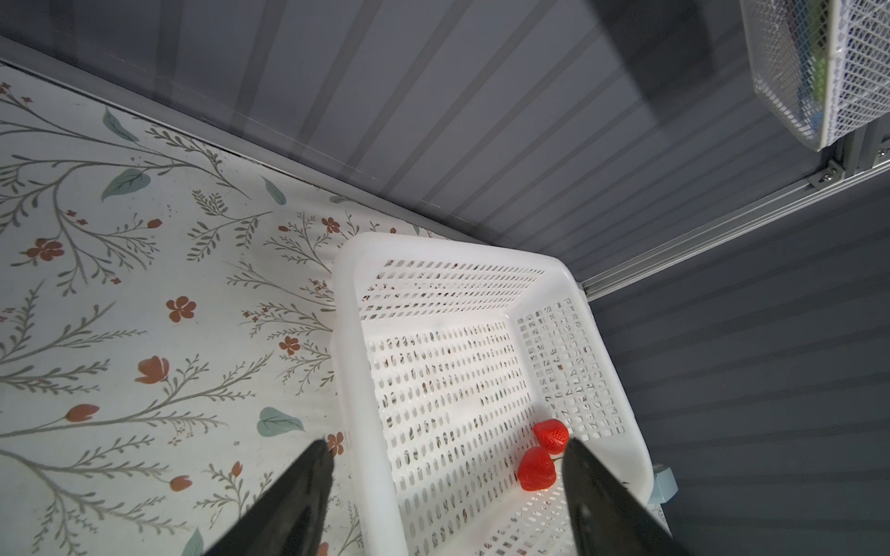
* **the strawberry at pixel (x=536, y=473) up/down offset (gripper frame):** 0.24 m down
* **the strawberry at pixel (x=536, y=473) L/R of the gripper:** right
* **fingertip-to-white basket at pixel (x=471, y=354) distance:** 0.29 m
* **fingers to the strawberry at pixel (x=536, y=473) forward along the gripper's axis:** 0.15 m
